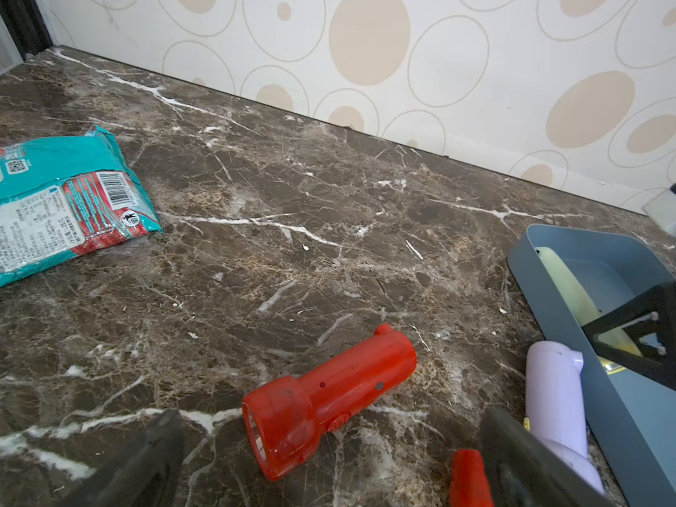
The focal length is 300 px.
what in-plane offset gets the end effector aligned with the teal packet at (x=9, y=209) in the wrist cam view
Reply in plain English.
=> 22.9 cm to the left and 2.0 cm up in the gripper's frame.
If I'm looking through this camera, how far away is the teal packet? Reply in plain English.
=> 21.3 cm from the camera.
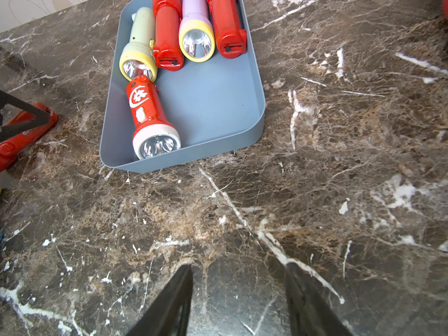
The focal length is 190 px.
what in-plane offset gets the end effector aligned with the plain red flashlight at (x=172, y=53) in the wrist cam view
Reply in plain English.
=> 8.7 cm to the left and 10.2 cm up in the gripper's frame.
If I'm looking through this camera, how far away is the plain red flashlight at (x=172, y=53)? Reply in plain English.
=> 24.7 cm from the camera.
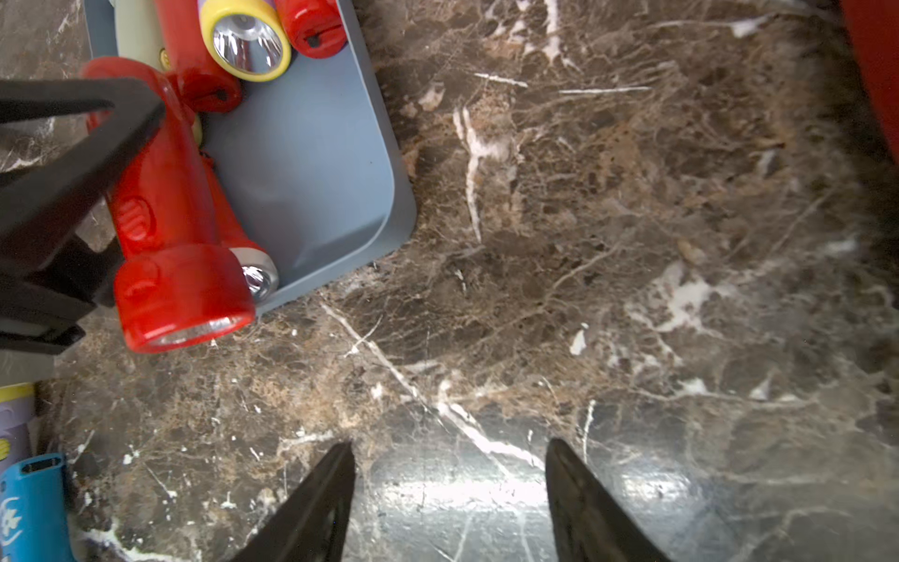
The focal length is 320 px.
what in-plane offset gets the end effector aligned with the printed red flashlight at (x=207, y=86) in the wrist cam view
Reply in plain English.
=> 15.5 cm to the left and 10.1 cm up in the gripper's frame.
If I'm looking through this camera, how far away is the plain red flashlight at (x=182, y=293)? Reply in plain English.
=> 11.6 cm from the camera.
